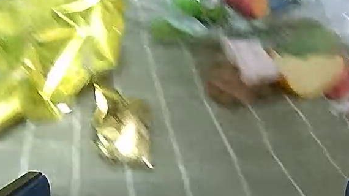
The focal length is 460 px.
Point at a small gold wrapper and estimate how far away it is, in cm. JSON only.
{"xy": [122, 133], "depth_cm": 25.5}
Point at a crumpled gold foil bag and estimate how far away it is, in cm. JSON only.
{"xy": [26, 52], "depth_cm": 27.1}
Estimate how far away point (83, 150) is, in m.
0.254
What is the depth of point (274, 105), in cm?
31.2
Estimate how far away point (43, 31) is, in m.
0.284
